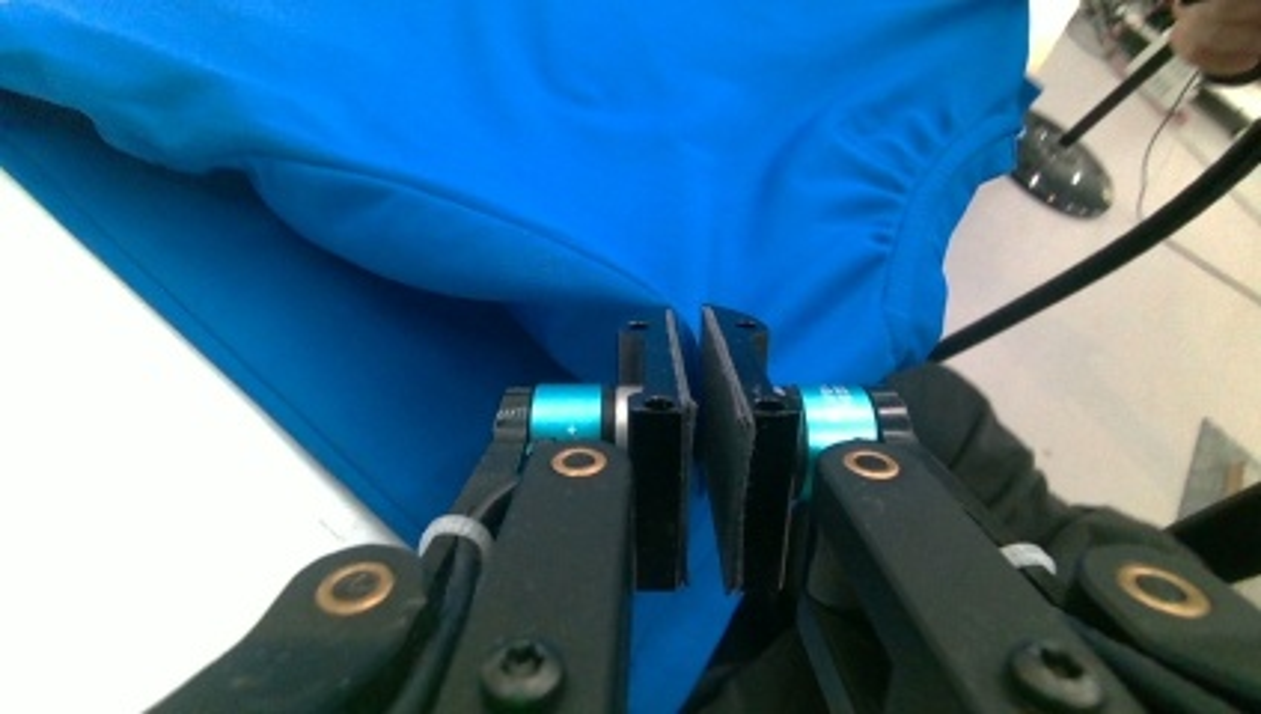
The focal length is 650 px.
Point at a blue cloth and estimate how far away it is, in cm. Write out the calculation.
Pixel: (557, 162)
Edge pixels: (117, 269), (938, 269)
Span in the image = 938 − 117 = 821 px
Physical span ≈ 20.7 cm
Distance = focal length × physical span ÷ span in the image = 650 × 20.7 ÷ 821 = 16.4 cm
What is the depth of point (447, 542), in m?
0.067
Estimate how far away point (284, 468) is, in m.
0.129
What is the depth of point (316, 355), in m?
0.143
